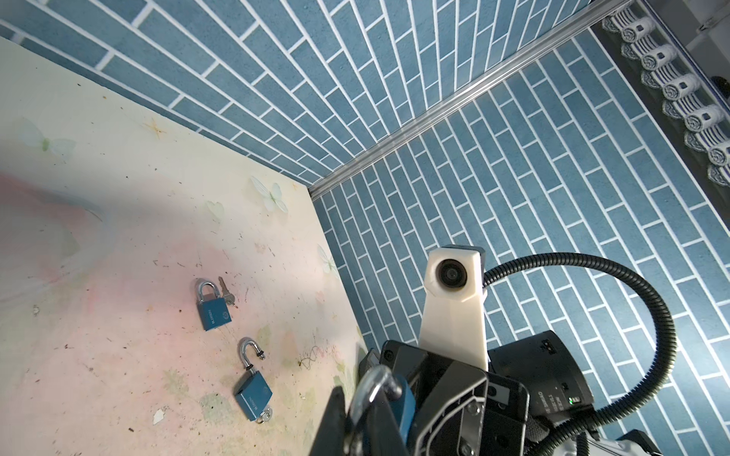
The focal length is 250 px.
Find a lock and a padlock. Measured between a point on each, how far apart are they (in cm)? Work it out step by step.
Lock: at (254, 393), depth ~ 34.7 cm
Padlock: at (211, 309), depth ~ 34.3 cm
Difference in the image plane ~ 12.1 cm
Depth difference = 34.7 - 34.3 = 0.4 cm
Straight-line distance = sqrt(difference in the image plane**2 + depth difference**2) = sqrt(12.1**2 + 0.4**2) = 12.1 cm
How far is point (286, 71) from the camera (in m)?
0.447
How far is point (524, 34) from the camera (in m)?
0.616
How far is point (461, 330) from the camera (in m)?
0.169
